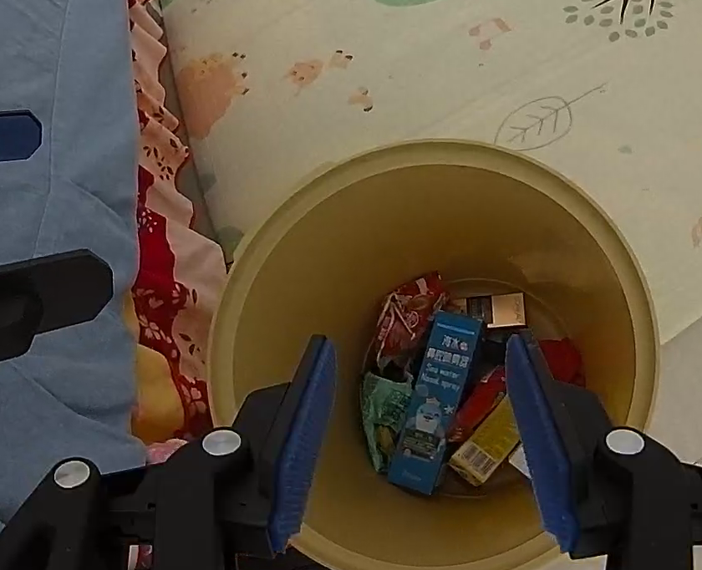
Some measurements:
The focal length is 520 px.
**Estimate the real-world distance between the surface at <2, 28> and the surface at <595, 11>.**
Somewhere around 754 mm.

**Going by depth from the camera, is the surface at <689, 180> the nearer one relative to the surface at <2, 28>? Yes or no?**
no

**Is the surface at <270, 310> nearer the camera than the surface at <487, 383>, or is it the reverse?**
Going with the surface at <270, 310>.

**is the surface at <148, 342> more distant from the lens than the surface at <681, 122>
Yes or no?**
no

